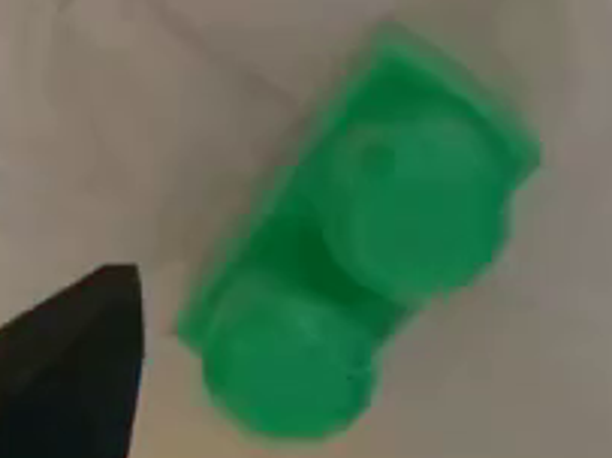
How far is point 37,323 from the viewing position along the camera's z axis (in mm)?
88

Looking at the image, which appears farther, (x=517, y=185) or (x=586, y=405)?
(x=586, y=405)

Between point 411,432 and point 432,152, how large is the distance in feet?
0.242

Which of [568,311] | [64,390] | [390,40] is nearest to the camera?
[64,390]

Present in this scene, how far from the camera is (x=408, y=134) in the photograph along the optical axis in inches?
5.74

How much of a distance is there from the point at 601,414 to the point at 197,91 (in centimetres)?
10.1

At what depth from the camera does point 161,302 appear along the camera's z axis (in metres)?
0.187

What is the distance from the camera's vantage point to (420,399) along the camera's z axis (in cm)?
19.4

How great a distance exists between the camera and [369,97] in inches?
6.47

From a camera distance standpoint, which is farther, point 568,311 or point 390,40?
point 568,311

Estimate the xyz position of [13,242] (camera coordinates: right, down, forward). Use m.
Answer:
(-0.054, 0.002, 0.182)

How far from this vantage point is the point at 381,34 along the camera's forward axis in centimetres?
16.4

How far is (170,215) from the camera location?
17.9 cm

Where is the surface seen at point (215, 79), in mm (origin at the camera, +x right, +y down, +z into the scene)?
(-16, -26, 168)

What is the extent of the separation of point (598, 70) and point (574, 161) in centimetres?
1.7

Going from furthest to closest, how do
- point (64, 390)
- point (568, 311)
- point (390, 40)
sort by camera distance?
1. point (568, 311)
2. point (390, 40)
3. point (64, 390)

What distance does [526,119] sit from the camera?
0.170 m

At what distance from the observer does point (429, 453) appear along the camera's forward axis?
19.9 cm

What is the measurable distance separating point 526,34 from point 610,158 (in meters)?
0.028

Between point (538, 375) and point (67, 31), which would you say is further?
point (538, 375)

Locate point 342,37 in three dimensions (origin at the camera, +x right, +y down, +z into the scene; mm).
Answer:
(6, -33, 165)
